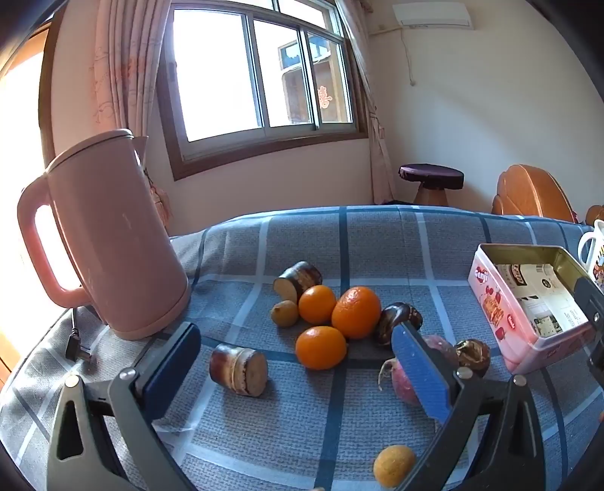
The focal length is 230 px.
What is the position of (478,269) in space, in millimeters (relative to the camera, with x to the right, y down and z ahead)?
(207, 13, 201)

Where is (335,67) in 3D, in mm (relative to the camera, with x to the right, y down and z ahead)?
(372, -1747, 1561)

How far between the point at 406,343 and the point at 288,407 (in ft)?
0.348

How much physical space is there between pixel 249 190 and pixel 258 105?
0.533 meters

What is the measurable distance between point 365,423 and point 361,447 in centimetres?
2.0

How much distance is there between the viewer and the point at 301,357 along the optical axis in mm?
167

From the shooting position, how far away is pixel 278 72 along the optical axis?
46.32 inches

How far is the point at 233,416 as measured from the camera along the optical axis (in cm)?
14.0

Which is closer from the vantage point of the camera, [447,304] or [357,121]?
[447,304]

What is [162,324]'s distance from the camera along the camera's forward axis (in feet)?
0.763

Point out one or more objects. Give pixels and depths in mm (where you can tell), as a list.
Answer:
- pink kettle (110, 242): 180 mm
- purple fruit (408, 382)

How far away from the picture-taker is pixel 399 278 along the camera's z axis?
0.249 m

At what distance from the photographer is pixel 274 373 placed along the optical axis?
17.4 centimetres

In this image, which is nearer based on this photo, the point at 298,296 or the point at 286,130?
the point at 298,296

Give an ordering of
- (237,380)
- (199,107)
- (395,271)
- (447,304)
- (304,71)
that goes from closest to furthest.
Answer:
1. (237,380)
2. (447,304)
3. (395,271)
4. (199,107)
5. (304,71)

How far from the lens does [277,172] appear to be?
129.2cm

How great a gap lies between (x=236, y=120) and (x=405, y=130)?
1779mm

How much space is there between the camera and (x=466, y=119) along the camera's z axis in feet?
4.757
